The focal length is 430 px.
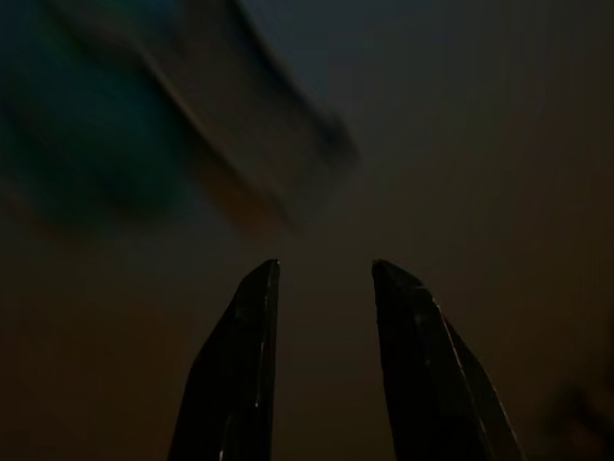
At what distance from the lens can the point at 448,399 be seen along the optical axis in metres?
0.069

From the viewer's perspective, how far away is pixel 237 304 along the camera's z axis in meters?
0.089

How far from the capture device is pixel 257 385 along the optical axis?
0.072 metres

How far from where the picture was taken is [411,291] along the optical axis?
9.2cm

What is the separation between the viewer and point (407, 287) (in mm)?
94

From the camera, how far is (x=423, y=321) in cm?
8.3
